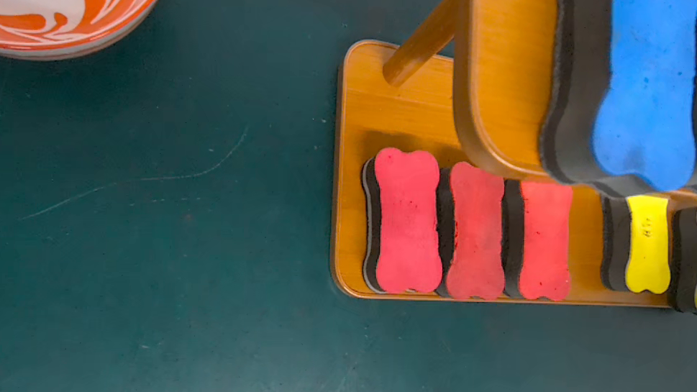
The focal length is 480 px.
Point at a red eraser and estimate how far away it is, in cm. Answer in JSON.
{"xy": [403, 267], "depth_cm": 24.7}
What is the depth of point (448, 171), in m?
0.27
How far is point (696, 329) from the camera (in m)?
0.36
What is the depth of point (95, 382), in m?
0.22
